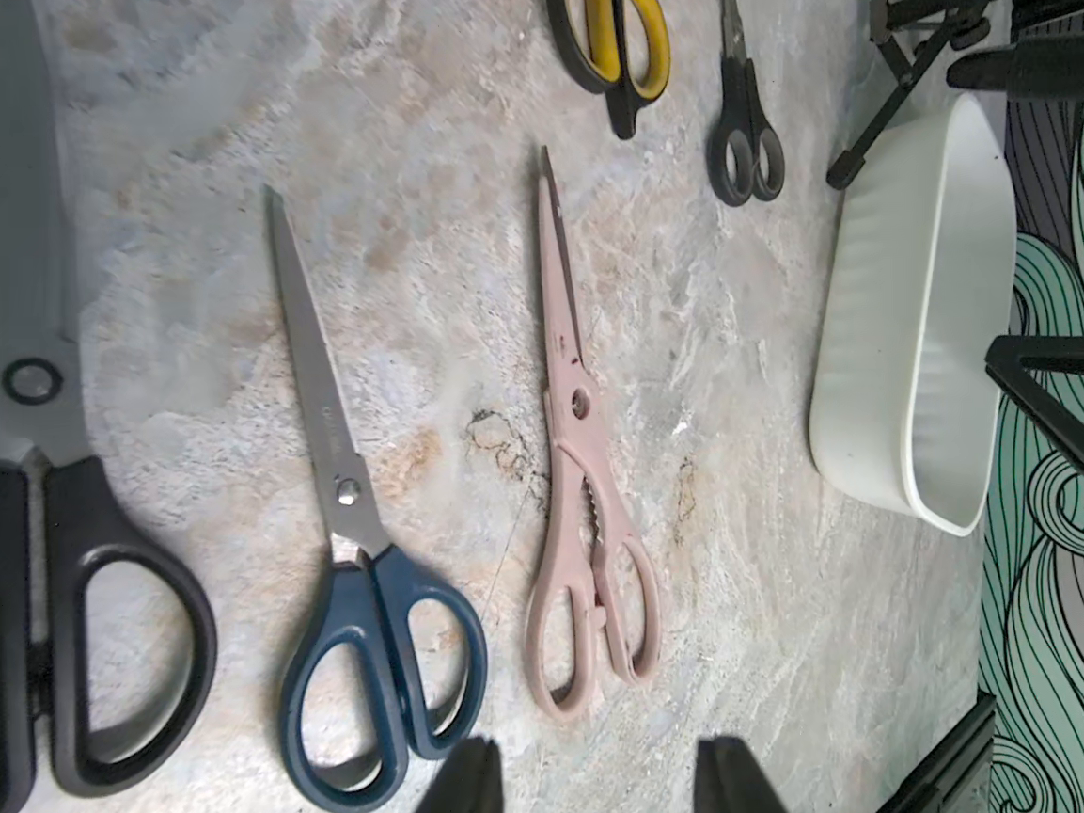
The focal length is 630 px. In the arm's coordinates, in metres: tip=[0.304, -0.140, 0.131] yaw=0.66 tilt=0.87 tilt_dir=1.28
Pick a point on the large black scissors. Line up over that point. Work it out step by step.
Large black scissors: pixel (24, 358)
Where the gripper would land: (303, 594)
Error right in the image: about -0.060 m
Error up in the image: about 0.061 m
Image right, in the arm's axes = (cos(yaw), sin(yaw)) = (cos(0.66), sin(0.66)) = (0.790, 0.613)
Image up, in the arm's axes = (-sin(yaw), cos(yaw)) = (-0.613, 0.790)
Move = error right * image right + error up * image up = -0.060 * (0.790, 0.613) + 0.061 * (-0.613, 0.790) = (-0.085, 0.011) m
New position = tip + move = (0.304, -0.140) + (-0.085, 0.011) = (0.219, -0.129) m
Length of the move = sqrt((-0.085)^2 + 0.011^2) = 0.086 m
Lined up before moving (within 0.02 m)? 0.086 >= 0.02, so no
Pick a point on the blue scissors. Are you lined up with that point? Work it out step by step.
Blue scissors: pixel (382, 581)
Where the gripper would land: (303, 594)
Error right in the image: about 0.020 m
Error up in the image: about 0.001 m
Image right, in the arm's axes = (cos(yaw), sin(yaw)) = (cos(0.66), sin(0.66)) = (0.790, 0.613)
Image up, in the arm's axes = (-sin(yaw), cos(yaw)) = (-0.613, 0.790)
Move = error right * image right + error up * image up = 0.020 * (0.790, 0.613) + 0.001 * (-0.613, 0.790) = (0.015, 0.013) m
New position = tip + move = (0.304, -0.140) + (0.015, 0.013) = (0.319, -0.127) m
Length of the move = sqrt(0.015^2 + 0.013^2) = 0.01985 m
Lined up (within 0.02 m)? 0.01985 < 0.02, so yes
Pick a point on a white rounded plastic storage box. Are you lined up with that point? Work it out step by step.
White rounded plastic storage box: pixel (921, 272)
Where the gripper would land: (303, 594)
Error right in the image: about 0.304 m
Error up in the image: about 0.117 m
Image right, in the arm's axes = (cos(yaw), sin(yaw)) = (cos(0.66), sin(0.66)) = (0.790, 0.613)
Image up, in the arm's axes = (-sin(yaw), cos(yaw)) = (-0.613, 0.790)
Move = error right * image right + error up * image up = 0.304 * (0.790, 0.613) + 0.117 * (-0.613, 0.790) = (0.168, 0.279) m
New position = tip + move = (0.304, -0.140) + (0.168, 0.279) = (0.472, 0.139) m
Length of the move = sqrt(0.168^2 + 0.279^2) = 0.326 m
Lined up (within 0.02 m)? 0.326 >= 0.02, so no
